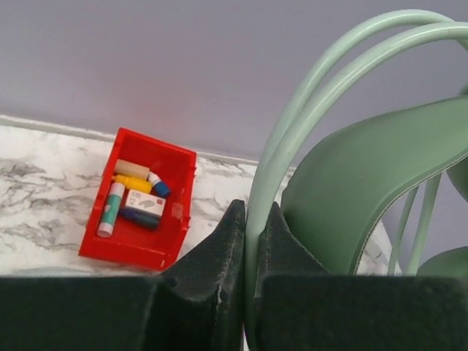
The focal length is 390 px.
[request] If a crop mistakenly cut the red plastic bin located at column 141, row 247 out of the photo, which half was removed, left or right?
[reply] left
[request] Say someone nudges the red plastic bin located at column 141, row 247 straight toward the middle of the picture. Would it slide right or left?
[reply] right
